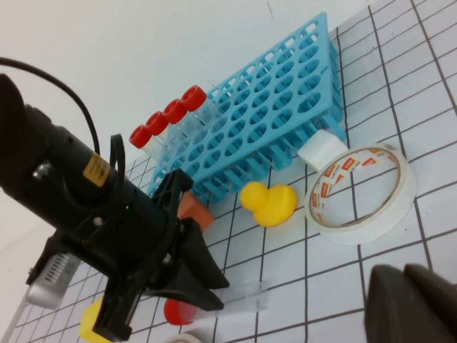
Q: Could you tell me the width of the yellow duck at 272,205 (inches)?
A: 1.4 in
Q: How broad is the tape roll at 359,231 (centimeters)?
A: 8.9 cm
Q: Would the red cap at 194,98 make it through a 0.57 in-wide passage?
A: No
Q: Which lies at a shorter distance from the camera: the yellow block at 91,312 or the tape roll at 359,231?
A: The tape roll
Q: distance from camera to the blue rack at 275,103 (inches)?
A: 18.3 in
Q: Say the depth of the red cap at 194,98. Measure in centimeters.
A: 51.5 cm
